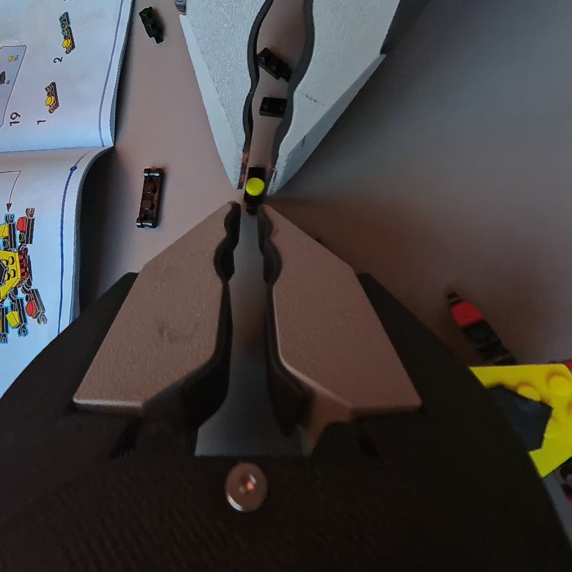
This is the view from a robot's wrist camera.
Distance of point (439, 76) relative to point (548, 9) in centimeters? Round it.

5

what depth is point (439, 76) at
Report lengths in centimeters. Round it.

15

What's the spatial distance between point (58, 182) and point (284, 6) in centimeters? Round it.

14

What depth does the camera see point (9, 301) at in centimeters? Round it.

14

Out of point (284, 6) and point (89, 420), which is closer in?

point (89, 420)

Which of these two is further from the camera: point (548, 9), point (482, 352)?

point (548, 9)

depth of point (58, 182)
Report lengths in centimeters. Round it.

14

